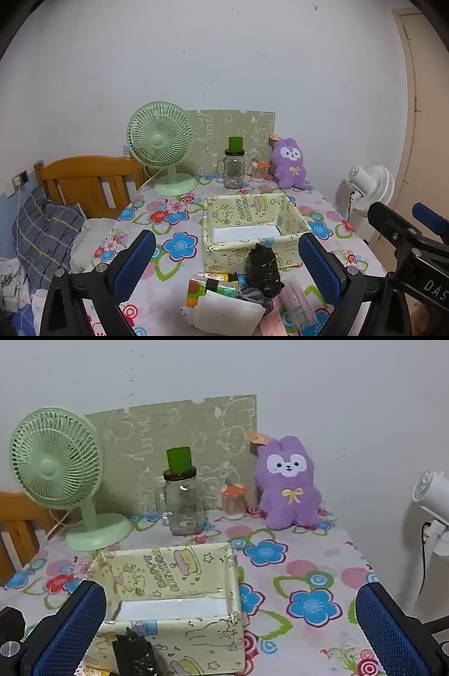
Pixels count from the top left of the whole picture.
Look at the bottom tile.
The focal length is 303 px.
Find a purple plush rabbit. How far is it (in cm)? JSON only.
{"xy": [289, 483], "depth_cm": 64.5}
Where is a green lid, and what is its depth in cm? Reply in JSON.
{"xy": [178, 459], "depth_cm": 61.7}
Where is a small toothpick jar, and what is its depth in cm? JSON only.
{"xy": [235, 500], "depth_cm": 69.6}
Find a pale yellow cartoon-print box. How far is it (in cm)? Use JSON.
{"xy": [218, 652], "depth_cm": 29.4}
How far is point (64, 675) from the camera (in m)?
0.068
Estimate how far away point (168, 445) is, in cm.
73.8
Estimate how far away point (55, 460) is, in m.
0.504
